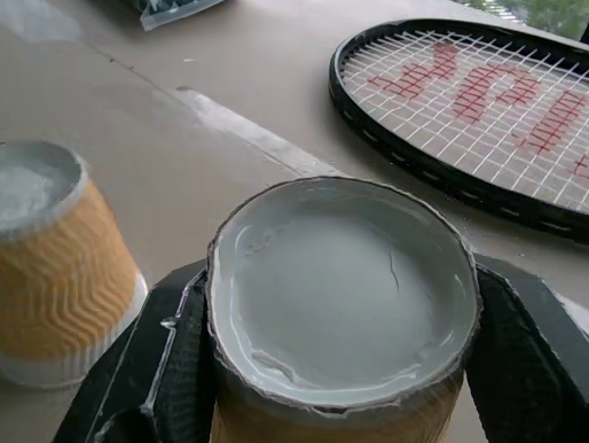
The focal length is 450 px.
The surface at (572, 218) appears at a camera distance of 0.25 m.
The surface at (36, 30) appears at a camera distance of 0.41 m.
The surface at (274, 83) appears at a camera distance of 0.36 m.
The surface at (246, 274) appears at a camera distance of 0.09 m.
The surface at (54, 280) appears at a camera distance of 0.16 m.
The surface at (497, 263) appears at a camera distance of 0.09 m.
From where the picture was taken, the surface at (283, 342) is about 0.08 m away.
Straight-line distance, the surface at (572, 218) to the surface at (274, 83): 0.23 m.
